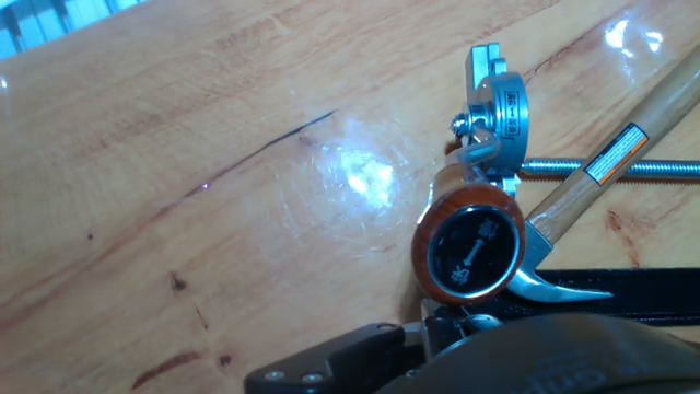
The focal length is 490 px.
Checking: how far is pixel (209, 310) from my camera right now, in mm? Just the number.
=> 415
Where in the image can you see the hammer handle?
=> (618, 142)
